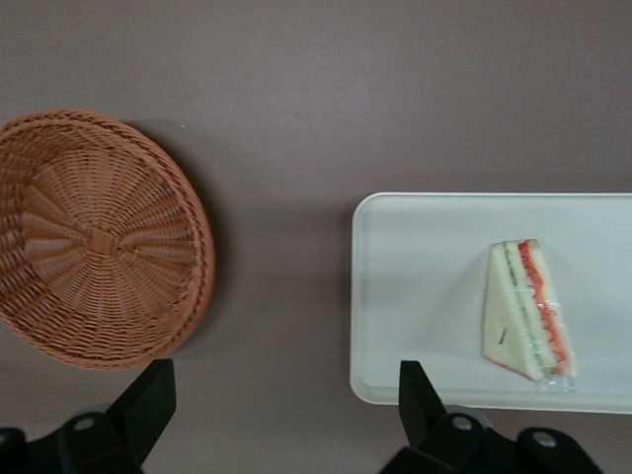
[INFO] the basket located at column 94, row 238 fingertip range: 39.0 centimeters
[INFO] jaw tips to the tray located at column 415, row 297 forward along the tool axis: 28.1 centimeters
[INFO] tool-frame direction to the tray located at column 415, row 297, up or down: Down
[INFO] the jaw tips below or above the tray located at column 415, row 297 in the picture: Below
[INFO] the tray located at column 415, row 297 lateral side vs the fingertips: Right
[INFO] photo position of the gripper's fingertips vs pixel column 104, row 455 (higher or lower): Higher
